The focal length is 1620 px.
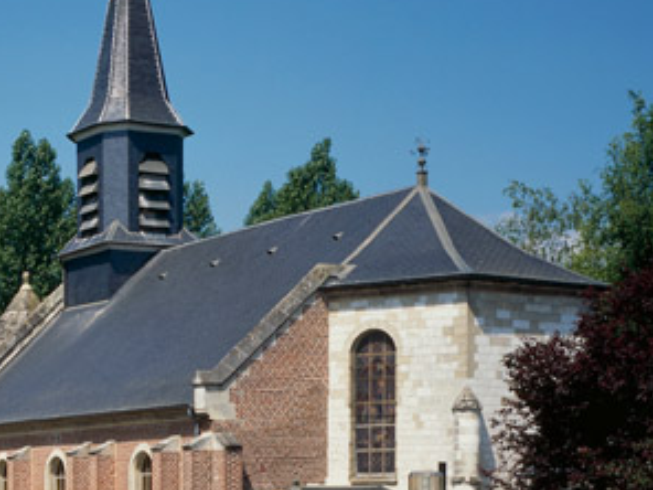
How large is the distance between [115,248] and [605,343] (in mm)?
27274

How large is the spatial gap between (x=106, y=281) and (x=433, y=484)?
22.3 metres

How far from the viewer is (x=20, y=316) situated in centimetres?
5435

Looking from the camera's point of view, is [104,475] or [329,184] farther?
[329,184]

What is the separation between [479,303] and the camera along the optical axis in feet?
118

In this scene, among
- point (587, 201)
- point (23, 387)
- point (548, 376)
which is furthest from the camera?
point (587, 201)

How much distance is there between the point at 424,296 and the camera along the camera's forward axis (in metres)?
36.5

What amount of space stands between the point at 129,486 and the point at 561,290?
37.6ft

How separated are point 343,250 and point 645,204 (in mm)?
24172

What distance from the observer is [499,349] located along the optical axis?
1419 inches

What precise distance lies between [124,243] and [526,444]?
26.0 meters

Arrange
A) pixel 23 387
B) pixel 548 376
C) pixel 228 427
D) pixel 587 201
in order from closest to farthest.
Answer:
1. pixel 548 376
2. pixel 228 427
3. pixel 23 387
4. pixel 587 201

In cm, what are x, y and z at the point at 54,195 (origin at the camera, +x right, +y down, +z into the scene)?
(-1137, -208, 6721)

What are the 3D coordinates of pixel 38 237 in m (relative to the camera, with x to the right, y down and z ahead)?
(-11.90, -0.32, 66.53)

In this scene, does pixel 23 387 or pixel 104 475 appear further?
pixel 23 387

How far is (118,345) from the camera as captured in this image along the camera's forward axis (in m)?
44.2

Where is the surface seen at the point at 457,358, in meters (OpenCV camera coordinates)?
(2.85, 2.48, 35.87)

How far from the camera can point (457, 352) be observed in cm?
3588

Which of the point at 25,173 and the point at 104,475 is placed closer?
the point at 104,475

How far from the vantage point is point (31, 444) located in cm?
4445

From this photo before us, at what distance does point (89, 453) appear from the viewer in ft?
132

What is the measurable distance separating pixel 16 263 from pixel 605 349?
4585cm

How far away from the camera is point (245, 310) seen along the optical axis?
39.9m
